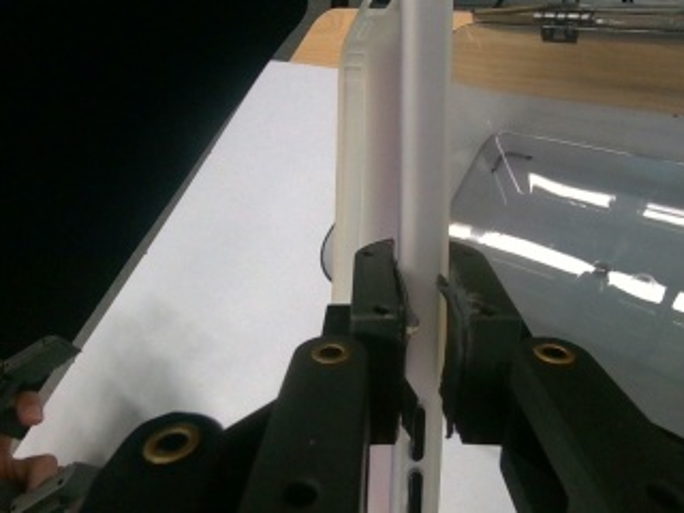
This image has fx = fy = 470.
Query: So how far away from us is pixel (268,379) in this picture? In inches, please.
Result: Approximately 13.9 inches.
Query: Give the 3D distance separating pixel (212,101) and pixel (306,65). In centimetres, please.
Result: It comes to 73.9 centimetres.
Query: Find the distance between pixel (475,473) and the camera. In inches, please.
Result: It's about 10.2 inches away.
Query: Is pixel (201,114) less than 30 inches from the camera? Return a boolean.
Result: False
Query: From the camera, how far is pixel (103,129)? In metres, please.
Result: I'd estimate 0.902 metres.
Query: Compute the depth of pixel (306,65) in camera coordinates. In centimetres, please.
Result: About 48.6 centimetres from the camera.
